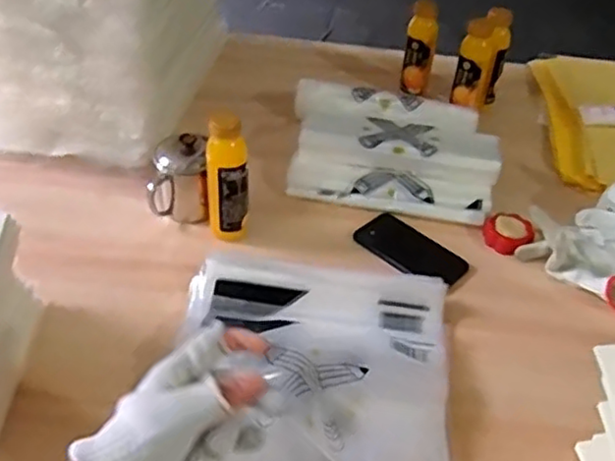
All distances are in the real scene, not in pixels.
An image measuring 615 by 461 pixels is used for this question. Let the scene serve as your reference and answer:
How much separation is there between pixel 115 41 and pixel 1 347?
41.0 centimetres

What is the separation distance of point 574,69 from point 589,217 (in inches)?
17.88

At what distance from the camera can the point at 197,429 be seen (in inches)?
16.55

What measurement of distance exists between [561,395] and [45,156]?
76.6 centimetres

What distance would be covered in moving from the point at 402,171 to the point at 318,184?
0.391ft

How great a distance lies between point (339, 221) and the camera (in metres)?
0.931

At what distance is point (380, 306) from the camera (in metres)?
0.800

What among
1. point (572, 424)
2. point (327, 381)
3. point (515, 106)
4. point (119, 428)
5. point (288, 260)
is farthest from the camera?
point (515, 106)

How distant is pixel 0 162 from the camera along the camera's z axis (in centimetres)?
102.1

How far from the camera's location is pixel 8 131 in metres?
0.973

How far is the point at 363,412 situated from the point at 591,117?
0.722 m

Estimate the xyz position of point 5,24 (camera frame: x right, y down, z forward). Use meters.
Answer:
(-0.369, -0.252, 0.831)

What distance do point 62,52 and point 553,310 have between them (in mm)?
690

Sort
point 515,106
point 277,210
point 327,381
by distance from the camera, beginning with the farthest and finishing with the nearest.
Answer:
point 515,106 → point 277,210 → point 327,381

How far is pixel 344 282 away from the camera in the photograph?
0.828 metres

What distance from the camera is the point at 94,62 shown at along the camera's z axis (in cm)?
86.9

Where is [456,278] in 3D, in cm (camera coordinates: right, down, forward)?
(19.3, 6.2, 86.2)

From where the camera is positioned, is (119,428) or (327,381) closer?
(119,428)

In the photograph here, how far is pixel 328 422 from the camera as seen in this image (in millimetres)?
618

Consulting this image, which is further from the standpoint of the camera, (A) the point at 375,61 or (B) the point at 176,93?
(A) the point at 375,61

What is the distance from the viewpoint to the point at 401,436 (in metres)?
0.638

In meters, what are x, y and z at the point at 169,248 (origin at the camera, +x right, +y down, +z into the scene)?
(-0.189, 0.024, 0.921)

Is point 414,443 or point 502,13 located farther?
point 502,13
